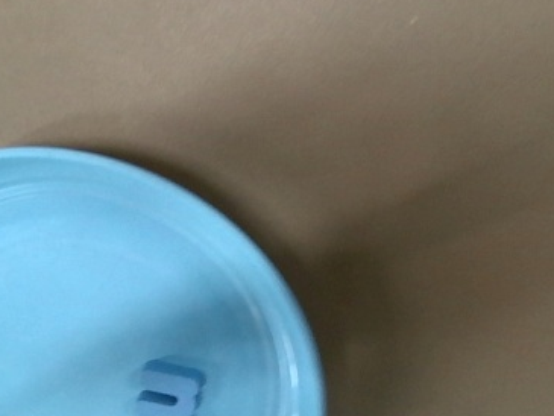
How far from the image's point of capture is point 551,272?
22.4 cm

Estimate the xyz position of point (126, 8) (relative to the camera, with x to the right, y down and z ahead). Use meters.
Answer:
(-0.052, -0.069, 0.203)

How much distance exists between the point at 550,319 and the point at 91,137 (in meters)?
0.187

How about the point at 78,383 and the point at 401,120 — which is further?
the point at 78,383

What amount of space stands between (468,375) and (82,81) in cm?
18.6

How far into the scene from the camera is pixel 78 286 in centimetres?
22.2

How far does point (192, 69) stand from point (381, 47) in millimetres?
67

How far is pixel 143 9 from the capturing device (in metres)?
0.203

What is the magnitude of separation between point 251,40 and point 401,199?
0.079 m

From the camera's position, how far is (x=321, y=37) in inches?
8.05

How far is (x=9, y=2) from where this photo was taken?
203 mm

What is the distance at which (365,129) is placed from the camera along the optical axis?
0.696 ft

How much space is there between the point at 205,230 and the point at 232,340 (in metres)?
0.048

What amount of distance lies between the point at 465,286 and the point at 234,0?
0.443 ft

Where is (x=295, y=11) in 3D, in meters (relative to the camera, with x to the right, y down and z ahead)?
(0.006, -0.067, 0.202)

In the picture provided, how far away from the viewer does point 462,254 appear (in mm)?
223

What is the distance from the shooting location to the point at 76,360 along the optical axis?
23.0 centimetres

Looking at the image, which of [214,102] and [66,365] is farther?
[66,365]

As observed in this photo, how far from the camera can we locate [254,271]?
20.4 centimetres

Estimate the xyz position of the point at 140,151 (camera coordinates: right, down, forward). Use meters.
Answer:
(-0.050, -0.021, 0.215)
